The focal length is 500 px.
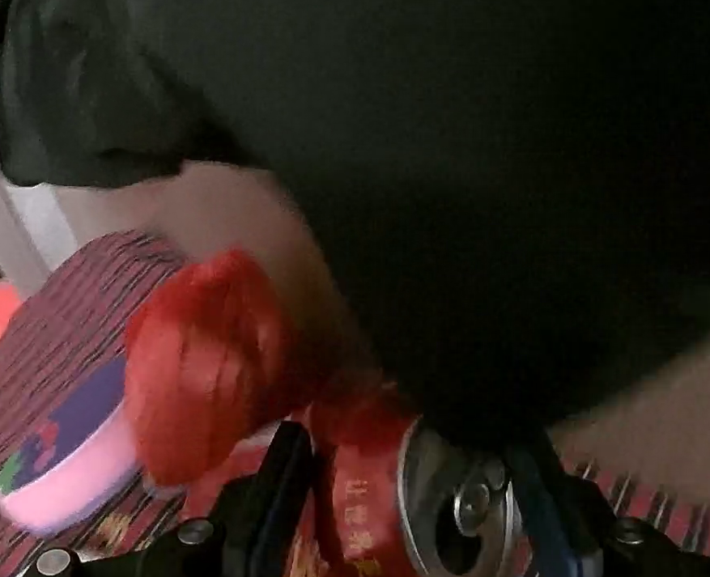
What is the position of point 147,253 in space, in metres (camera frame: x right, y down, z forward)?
(-0.151, -0.026, 0.340)

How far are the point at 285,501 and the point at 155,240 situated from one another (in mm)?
304

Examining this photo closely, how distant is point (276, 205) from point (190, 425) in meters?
0.097

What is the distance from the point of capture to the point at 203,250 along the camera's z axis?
301 mm

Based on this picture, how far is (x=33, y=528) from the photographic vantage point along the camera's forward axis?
175 mm

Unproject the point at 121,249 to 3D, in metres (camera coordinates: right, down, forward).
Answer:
(-0.175, -0.030, 0.342)

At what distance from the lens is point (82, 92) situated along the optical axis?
9.60 inches

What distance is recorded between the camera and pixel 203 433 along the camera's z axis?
0.556 ft

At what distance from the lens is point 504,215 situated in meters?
0.059

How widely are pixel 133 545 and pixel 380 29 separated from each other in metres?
0.213

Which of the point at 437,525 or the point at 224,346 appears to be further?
the point at 224,346

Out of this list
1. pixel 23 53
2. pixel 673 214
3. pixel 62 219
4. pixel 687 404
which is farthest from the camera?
pixel 62 219

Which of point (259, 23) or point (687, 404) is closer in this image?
point (259, 23)

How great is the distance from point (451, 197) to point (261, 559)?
0.065 meters

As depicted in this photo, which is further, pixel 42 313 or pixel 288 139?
pixel 42 313

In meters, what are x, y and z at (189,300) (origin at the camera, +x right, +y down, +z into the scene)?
(-0.066, 0.004, 0.192)

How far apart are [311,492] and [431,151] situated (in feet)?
0.252

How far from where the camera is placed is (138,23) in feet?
0.282

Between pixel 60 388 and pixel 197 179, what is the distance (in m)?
0.159

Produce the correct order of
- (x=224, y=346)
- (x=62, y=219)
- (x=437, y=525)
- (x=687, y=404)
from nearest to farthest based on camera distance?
(x=437, y=525), (x=687, y=404), (x=224, y=346), (x=62, y=219)

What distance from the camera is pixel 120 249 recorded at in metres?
0.342

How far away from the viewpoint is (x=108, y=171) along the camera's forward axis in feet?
0.925

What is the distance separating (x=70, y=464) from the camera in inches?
6.87
